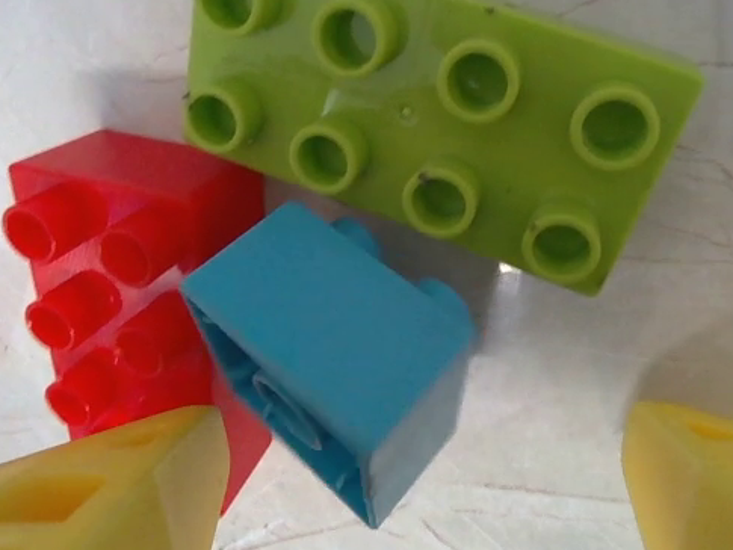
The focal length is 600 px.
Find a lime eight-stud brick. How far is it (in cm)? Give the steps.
Position in the image: (508, 132)
Endpoints: (194, 34), (651, 183)
Span in the image = √((651 - 194)² + (183 - 34)²) = 481 px
Real span ≈ 6.1 cm
Distance = focal length · real span / span in the image = 600 · 6.1 / 481 = 7.6 cm
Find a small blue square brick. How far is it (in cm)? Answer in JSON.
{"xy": [348, 355], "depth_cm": 7.2}
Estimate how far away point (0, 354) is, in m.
0.137
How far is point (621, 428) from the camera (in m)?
0.097
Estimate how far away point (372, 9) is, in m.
0.068
